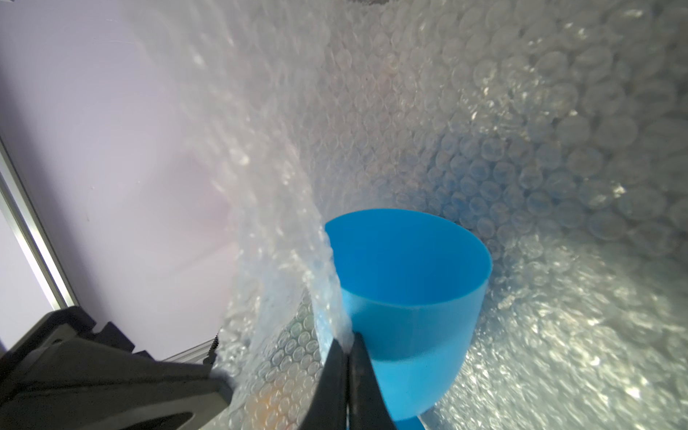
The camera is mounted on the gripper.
### Find the depth of the spot at (114, 242). Report lengths in inches. Number only.
19.4

### Next: the spot at (558, 307) or the spot at (113, 92), which is closer to the camera?
spot at (558, 307)

### the spot at (182, 239) further than 40 inches from cam
nope

### Depth to the spot at (609, 237), please. Report lengths in inches. Number only.
3.4

### From this vantage point, how far off is the spot at (83, 253)? Report lengths in inches. Number only.
18.7

### What is the distance between the camera and the spot at (135, 172)? Report lengths in inches. Number only.
18.5

